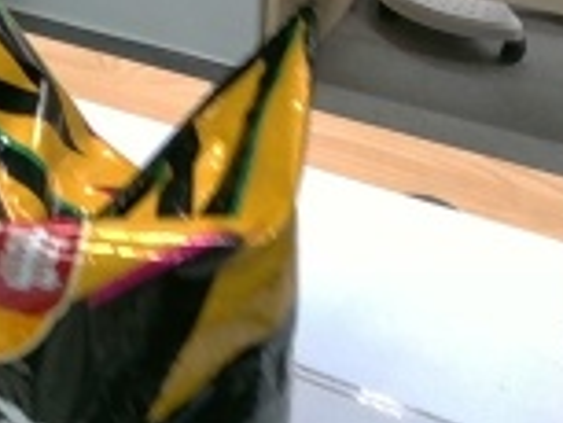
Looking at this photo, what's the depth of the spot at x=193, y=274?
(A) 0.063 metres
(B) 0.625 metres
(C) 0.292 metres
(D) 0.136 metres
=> D
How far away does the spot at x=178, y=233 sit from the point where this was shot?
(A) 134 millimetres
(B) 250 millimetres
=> A
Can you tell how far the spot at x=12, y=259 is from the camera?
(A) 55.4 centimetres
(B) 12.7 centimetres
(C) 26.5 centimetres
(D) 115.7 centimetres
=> B
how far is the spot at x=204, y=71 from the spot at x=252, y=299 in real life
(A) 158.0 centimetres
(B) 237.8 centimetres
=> A
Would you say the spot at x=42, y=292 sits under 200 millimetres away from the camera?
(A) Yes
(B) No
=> A
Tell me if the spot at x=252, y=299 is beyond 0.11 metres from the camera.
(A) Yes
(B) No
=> A
